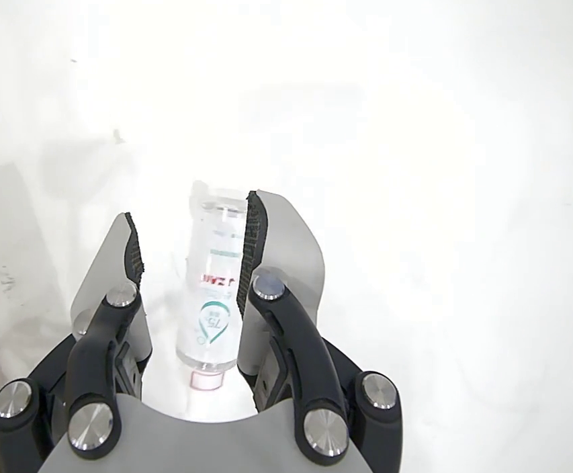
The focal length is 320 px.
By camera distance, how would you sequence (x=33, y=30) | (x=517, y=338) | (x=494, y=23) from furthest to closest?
(x=517, y=338) > (x=494, y=23) > (x=33, y=30)

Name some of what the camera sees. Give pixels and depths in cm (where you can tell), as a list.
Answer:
- small clear bottle (209, 293)
- table (344, 66): 18.2 cm

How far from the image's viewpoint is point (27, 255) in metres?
0.185

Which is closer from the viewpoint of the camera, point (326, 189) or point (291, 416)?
point (291, 416)

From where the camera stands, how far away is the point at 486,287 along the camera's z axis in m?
0.220

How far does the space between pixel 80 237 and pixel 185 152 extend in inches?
3.46

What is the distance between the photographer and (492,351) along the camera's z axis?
0.757 ft

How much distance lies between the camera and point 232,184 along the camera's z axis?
0.621 feet

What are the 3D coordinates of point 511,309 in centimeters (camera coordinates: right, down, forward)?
(13.8, 4.5, 22.5)

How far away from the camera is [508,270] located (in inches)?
8.62

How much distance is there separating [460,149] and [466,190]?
0.96 inches

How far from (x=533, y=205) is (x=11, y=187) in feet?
1.065

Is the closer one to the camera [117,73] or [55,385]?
[55,385]

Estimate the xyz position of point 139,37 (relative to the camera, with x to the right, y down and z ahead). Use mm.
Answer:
(-85, -116, 165)

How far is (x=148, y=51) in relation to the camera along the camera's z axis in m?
0.167

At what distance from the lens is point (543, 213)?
0.213 metres

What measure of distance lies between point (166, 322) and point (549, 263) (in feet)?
0.798

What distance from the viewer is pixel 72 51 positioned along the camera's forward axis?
0.161 meters
